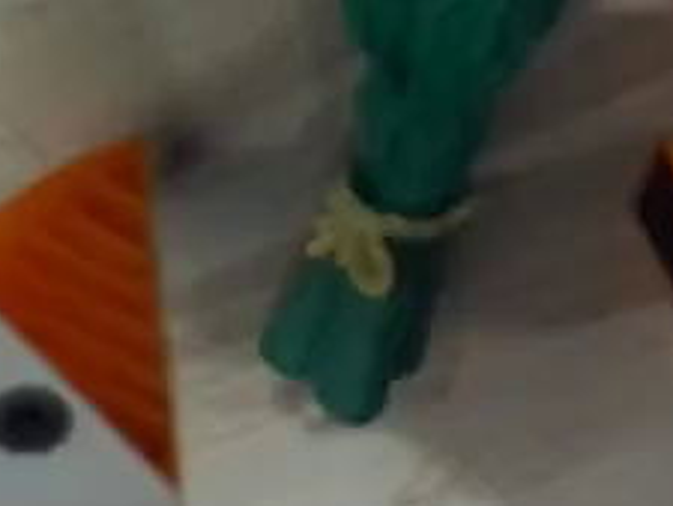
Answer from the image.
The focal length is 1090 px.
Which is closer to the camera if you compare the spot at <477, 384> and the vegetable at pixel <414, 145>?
The vegetable at pixel <414, 145>.
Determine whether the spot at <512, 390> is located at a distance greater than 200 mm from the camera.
Yes.
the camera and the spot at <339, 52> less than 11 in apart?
Yes.
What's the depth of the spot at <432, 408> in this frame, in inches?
9.3 in.
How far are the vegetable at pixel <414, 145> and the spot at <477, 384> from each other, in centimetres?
7.3 cm.
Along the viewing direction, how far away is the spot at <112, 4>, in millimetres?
181 mm.
